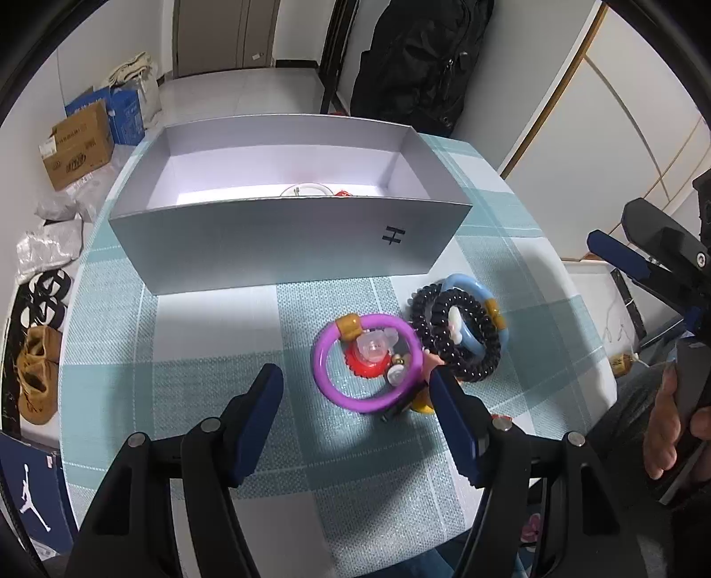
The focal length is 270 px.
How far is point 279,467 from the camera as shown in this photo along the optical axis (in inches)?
4.16

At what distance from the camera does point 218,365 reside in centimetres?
12.3

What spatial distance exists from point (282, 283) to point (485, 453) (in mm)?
132

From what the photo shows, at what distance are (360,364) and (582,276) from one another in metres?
1.434

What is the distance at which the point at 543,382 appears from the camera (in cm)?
15.7

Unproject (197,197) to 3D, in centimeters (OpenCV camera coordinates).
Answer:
(-11.9, -8.0, 17.3)

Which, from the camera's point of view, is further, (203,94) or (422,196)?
(203,94)

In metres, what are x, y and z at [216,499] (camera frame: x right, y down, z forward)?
(-0.032, 0.046, 0.046)

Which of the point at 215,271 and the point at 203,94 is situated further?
the point at 203,94

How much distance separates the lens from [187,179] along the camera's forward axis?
163 mm

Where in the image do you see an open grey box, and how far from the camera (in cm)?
(284, 241), 12.4 cm

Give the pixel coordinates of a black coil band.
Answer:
(466,338)

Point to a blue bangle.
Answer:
[478, 291]

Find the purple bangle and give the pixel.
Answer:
(367, 362)

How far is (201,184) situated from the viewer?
0.171 m

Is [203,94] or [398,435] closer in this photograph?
[398,435]

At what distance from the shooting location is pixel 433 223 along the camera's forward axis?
13.6 centimetres

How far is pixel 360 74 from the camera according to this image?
461 millimetres

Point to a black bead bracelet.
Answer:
[421,312]

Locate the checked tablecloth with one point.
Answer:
[213, 352]

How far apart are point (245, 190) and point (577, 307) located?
1.053 ft

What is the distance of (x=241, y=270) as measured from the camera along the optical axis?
5.29 inches

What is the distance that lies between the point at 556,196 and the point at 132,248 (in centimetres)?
71.4
